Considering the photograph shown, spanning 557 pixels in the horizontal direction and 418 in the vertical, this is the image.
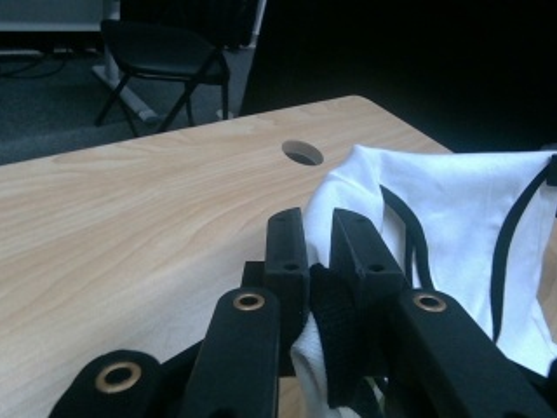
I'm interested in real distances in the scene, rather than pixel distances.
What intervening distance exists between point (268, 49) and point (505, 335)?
128.5 centimetres

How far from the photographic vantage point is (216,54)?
3.859 ft

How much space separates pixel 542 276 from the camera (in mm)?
385

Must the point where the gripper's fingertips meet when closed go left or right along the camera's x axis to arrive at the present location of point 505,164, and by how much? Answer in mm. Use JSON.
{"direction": "right", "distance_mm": 136}

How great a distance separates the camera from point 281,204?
0.348 m

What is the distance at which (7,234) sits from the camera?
0.795 feet

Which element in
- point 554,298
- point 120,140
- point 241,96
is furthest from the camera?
point 241,96

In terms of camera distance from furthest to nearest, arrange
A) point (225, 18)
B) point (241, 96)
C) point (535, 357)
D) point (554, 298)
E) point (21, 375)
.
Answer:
point (225, 18), point (241, 96), point (554, 298), point (535, 357), point (21, 375)

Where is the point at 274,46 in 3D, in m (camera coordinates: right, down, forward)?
(-0.016, -0.572, 1.325)

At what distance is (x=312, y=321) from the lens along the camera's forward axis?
0.081 metres

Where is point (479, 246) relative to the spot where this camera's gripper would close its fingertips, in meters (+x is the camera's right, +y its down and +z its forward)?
(0.119, 0.016, 0.128)

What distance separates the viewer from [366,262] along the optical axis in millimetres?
78

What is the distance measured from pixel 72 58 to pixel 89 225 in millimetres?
1996

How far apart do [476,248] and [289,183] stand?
0.186m

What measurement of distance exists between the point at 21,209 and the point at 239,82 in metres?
1.982

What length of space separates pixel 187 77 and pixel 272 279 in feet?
3.932

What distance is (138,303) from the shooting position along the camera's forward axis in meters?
0.233

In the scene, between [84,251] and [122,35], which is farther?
[122,35]

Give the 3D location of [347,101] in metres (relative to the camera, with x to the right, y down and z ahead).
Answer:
(0.107, -0.167, 0.589)

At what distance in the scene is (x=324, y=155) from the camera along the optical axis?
440 millimetres

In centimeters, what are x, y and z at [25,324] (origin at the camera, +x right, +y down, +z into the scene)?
(-13.8, 6.3, 20.4)

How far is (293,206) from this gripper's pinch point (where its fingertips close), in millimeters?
238

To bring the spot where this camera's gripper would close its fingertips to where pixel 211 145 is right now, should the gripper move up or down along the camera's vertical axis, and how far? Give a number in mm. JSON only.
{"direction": "up", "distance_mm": 73}

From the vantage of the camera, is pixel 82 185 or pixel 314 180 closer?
pixel 82 185

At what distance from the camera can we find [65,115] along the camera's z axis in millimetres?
1518

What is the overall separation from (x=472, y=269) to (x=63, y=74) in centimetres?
200.4

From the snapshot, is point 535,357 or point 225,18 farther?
point 225,18
